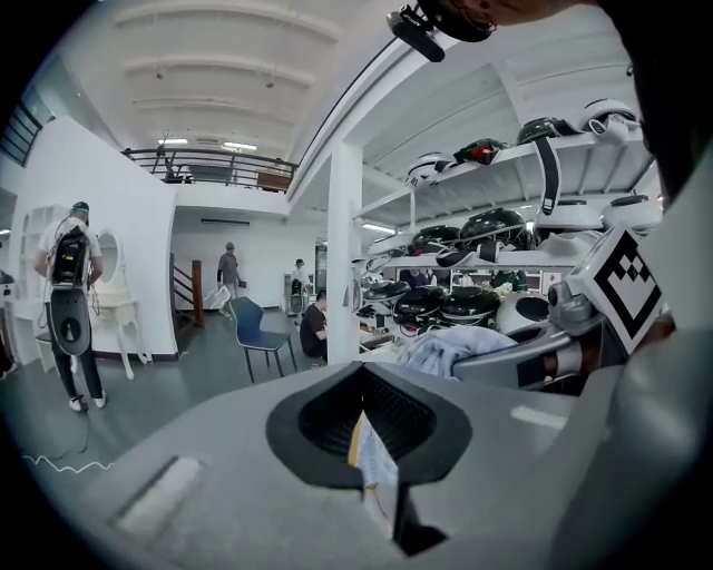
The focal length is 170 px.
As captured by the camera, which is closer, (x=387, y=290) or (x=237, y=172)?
(x=387, y=290)

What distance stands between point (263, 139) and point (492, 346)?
708.8 centimetres

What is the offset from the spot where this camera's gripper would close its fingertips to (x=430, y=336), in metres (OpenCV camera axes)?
(0.062, 0.001, 0.041)

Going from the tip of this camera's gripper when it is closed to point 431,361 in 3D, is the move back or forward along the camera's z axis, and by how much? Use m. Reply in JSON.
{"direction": "forward", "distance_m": 0.036}

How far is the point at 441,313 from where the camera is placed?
872 mm

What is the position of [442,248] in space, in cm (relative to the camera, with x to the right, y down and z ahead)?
(40.6, -15.4, 75.3)

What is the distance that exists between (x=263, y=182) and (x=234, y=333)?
3.107 metres

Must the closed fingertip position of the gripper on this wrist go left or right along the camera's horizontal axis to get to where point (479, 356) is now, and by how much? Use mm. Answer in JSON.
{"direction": "right", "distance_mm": 95}

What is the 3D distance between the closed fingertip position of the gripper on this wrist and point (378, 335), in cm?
180.6

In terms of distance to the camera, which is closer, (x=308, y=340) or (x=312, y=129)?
(x=308, y=340)

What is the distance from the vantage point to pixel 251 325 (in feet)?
4.744

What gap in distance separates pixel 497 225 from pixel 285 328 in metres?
3.221

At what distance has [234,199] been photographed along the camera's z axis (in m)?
2.636

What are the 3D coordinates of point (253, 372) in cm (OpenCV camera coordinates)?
(-110.6, 97.0, 147.9)

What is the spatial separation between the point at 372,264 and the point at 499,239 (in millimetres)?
708

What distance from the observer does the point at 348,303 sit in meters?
1.413

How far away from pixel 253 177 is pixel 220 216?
118.7 centimetres

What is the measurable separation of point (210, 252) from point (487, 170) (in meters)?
4.714

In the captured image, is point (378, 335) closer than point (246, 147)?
Yes

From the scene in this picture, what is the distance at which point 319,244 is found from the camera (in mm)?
4807

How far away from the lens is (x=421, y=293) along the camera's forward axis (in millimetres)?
1048

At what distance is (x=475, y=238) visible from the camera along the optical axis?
625 mm

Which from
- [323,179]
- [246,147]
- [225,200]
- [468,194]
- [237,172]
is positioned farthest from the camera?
[246,147]

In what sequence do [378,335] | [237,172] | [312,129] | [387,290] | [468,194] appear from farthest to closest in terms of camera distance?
[312,129] → [237,172] → [378,335] → [387,290] → [468,194]

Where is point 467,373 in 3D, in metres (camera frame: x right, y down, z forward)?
(0.093, 0.079, 0.118)

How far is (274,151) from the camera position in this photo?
472.7 centimetres

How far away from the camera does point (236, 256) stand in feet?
11.455
